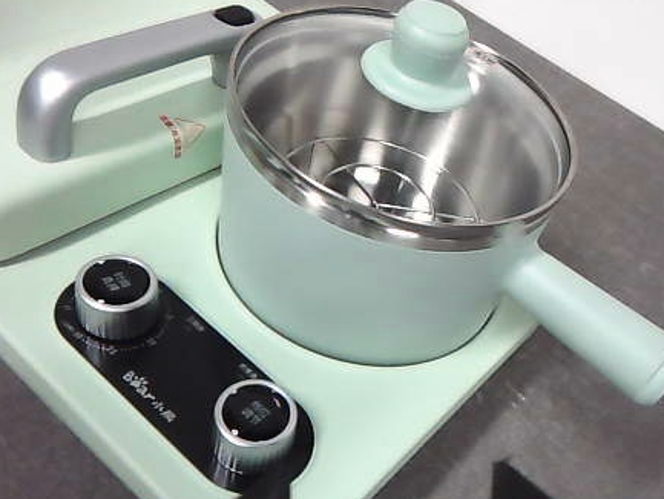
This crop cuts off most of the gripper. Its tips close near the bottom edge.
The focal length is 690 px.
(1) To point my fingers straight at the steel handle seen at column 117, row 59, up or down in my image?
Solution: up
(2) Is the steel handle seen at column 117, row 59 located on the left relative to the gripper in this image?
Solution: yep
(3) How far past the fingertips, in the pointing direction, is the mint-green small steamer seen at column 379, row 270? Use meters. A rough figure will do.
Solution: about 0.16 metres
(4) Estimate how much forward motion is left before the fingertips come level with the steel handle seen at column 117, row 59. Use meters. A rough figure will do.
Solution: about 0.22 metres
